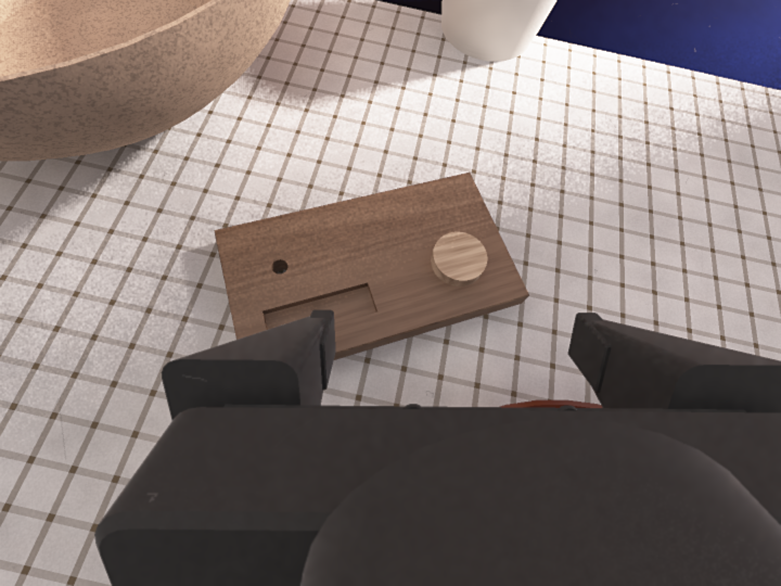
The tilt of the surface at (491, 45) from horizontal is 81°.
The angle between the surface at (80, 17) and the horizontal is 0°.
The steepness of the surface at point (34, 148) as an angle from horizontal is 61°.
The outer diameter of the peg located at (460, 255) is 2 centimeters.
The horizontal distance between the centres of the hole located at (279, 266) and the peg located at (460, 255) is 8 centimeters.
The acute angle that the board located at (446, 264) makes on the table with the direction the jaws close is 19°.
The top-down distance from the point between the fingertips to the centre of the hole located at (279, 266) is 8 centimeters.
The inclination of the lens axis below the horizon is 67°.
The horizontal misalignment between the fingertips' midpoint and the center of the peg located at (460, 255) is 4 centimeters.
